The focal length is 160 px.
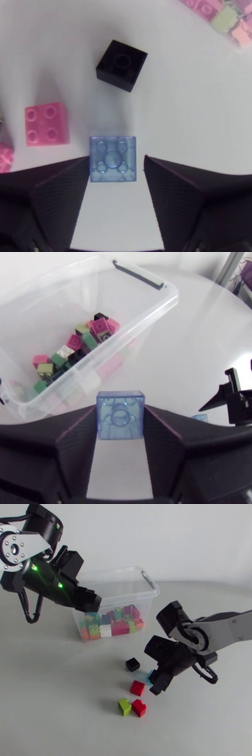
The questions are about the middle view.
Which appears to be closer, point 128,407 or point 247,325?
point 128,407

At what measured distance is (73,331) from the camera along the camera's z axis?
0.353 metres

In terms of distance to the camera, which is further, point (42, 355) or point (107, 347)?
point (42, 355)

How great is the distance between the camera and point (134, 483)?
0.807 ft

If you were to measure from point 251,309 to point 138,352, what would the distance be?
0.804 meters

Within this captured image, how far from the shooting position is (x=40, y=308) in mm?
231

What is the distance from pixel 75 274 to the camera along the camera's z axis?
9.42 inches

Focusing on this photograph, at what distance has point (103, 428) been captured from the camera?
9.9 cm

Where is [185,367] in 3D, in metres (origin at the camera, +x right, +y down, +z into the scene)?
(0.147, -0.023, 0.371)

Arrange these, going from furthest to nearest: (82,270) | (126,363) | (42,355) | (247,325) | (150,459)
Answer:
(247,325)
(126,363)
(42,355)
(82,270)
(150,459)

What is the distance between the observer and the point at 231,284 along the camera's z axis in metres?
1.005

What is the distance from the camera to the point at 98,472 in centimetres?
24.7

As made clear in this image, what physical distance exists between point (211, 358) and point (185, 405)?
0.172m

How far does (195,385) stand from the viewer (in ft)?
1.161

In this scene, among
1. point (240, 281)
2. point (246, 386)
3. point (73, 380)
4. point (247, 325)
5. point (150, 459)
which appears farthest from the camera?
point (240, 281)

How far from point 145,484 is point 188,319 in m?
0.468

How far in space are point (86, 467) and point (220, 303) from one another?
0.759m

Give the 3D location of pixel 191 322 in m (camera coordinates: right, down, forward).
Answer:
(0.213, -0.174, 0.453)

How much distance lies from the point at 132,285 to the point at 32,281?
0.186m

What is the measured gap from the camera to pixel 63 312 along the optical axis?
282 mm

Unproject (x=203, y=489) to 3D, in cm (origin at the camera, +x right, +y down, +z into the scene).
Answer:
(2.0, 2.9, 3.0)

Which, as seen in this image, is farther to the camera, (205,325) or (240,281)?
(240,281)

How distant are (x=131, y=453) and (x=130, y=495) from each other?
0.276 feet
